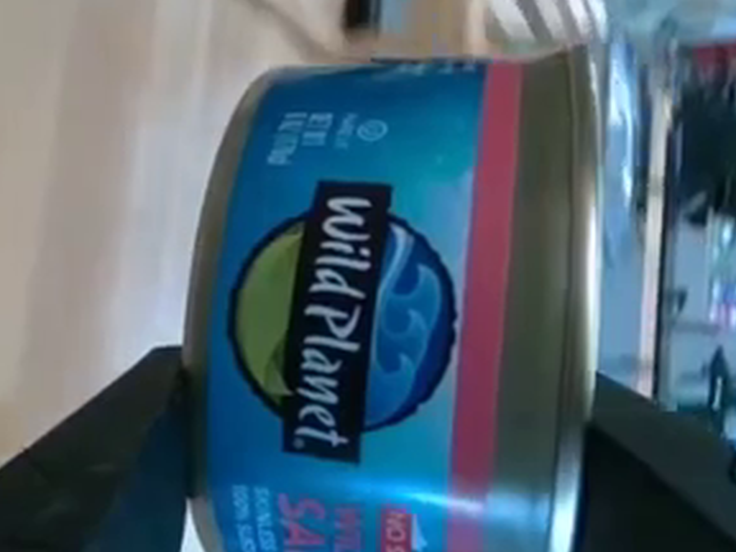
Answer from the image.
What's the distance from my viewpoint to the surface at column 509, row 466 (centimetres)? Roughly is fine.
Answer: 9cm
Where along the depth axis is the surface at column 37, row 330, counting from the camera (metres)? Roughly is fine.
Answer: 0.31m
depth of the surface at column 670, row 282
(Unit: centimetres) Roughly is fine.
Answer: 291cm
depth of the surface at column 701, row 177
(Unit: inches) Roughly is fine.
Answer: 126in
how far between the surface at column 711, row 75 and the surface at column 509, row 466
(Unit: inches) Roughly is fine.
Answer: 185in
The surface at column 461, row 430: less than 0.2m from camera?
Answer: Yes
